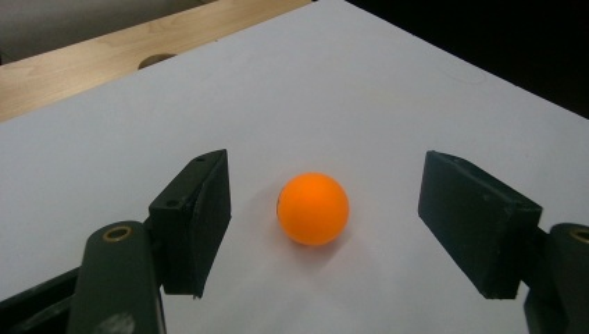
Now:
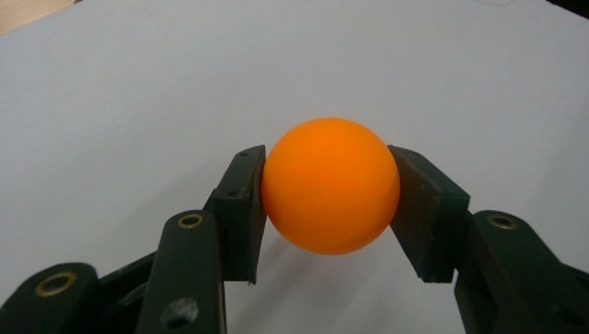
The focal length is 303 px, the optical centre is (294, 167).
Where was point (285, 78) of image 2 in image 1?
[310, 132]
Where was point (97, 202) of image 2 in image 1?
hidden
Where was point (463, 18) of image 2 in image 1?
[447, 93]
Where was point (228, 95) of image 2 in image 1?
[266, 143]
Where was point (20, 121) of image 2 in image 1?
[105, 154]
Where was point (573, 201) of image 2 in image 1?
hidden
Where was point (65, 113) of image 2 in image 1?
[140, 150]
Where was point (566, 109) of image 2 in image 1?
[530, 167]
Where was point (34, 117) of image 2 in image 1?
[116, 152]
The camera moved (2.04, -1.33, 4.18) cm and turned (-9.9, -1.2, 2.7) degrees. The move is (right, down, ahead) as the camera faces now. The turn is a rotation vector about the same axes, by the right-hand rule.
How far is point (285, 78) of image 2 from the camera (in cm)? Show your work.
Match in image 1: (310, 132)
Lens distortion: small
Corrected for the turn = (310, 132) rotated by (9.9, 1.2, -2.7) degrees = (314, 76)
Disparity in x = 314 - 285 = 29 px
Pixels from centre = 314 - 294 = 20 px
Depth = (focal length · move right - pixels from centre · move ahead) / disparity = (303 · 2.04 - 20 · 4.18) / 29 = (618.12 - 83.6) / 29 = 534.52 / 29 = 18.4 cm
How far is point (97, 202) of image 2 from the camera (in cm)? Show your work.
Match in image 1: hidden, so can't triangulate
Depth by eye ≈ 13.9 cm
